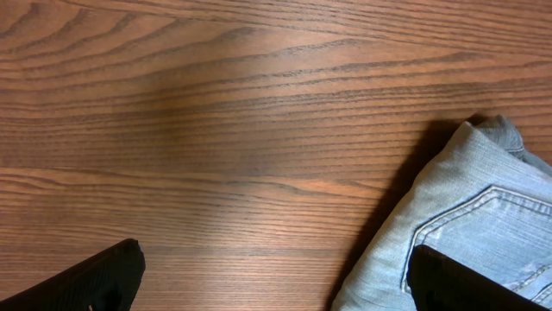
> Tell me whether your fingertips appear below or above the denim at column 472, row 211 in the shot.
Below
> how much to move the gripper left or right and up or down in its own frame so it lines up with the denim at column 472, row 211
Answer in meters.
Right: 0.163 meters, down: 0.071 meters
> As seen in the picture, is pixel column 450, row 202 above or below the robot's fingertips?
Above
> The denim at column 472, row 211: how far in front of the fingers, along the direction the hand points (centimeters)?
11.7 centimeters
